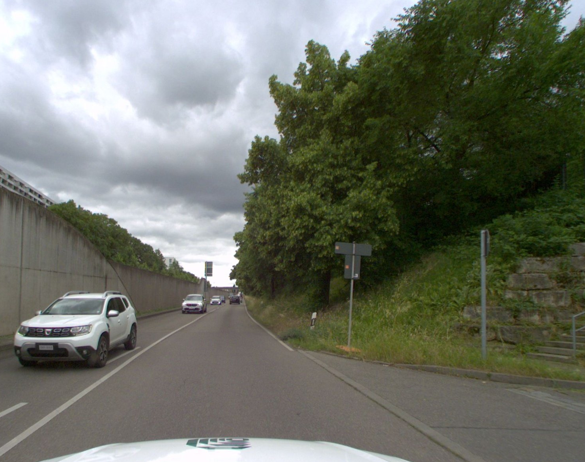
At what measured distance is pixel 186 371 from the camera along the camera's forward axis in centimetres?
711

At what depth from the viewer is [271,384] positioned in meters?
6.29

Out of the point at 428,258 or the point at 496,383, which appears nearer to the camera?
the point at 496,383

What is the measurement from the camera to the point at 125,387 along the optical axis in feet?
18.2

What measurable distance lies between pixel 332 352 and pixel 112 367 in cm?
560

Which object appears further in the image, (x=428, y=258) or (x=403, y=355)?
(x=428, y=258)

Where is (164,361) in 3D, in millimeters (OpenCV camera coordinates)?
(-2900, 2899, 8003)

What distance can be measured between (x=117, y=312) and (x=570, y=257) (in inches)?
511

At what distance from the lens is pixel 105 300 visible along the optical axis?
30.4ft

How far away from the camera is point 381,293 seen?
51.8 feet

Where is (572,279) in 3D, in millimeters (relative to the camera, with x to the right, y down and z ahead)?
(7657, 1485, 12589)

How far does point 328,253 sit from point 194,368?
8.50m

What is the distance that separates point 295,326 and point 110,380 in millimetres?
9704

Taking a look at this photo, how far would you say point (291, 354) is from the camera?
9.47 metres

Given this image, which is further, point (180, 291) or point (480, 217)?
point (180, 291)

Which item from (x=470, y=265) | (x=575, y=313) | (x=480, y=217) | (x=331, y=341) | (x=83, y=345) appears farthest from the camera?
(x=480, y=217)

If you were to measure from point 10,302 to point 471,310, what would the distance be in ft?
46.3

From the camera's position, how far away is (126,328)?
9.40 meters

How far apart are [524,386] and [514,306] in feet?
16.2

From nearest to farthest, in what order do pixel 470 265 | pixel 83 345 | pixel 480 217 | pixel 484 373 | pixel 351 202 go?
1. pixel 83 345
2. pixel 484 373
3. pixel 470 265
4. pixel 351 202
5. pixel 480 217

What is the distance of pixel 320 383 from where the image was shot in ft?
21.3

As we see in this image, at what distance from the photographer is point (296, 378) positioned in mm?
6861

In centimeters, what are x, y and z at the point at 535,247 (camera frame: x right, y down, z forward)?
(712, 65, 1349)
